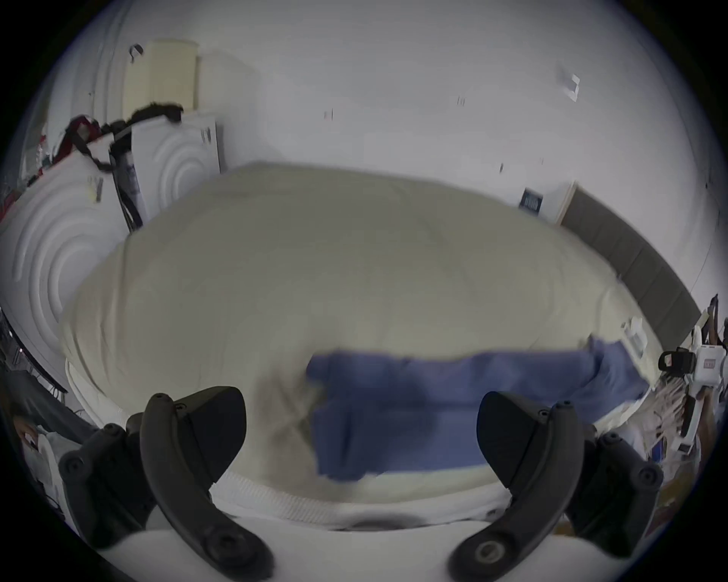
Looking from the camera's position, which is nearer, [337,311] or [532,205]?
[337,311]

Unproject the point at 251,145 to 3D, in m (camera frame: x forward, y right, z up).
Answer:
(0.897, -0.623, 0.810)

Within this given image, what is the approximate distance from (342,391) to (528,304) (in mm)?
404

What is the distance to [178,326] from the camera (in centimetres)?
23.3

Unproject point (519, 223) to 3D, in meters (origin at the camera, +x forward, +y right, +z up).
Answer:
(0.754, 0.679, 0.302)

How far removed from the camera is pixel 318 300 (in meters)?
0.303

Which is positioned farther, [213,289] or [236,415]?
[213,289]

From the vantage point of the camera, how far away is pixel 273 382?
0.698 feet

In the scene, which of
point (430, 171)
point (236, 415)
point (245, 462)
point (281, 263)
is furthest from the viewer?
point (430, 171)

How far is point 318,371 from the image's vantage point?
0.219m

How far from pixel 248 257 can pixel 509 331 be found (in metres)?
0.474

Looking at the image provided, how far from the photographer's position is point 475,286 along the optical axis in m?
0.375

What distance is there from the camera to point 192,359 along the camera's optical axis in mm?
208

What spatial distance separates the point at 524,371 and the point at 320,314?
0.965 feet

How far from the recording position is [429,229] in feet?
1.674

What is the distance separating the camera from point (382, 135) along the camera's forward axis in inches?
34.76

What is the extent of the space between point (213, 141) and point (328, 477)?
4.331 ft

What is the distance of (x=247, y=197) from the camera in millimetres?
535

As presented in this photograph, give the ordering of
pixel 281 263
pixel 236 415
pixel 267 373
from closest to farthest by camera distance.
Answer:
pixel 236 415, pixel 267 373, pixel 281 263

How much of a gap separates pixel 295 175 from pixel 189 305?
0.657 metres

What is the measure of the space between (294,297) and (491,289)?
0.359 m

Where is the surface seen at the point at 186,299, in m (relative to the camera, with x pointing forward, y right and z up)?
(0.267, -0.284, -0.012)

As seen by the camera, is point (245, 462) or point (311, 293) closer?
point (245, 462)
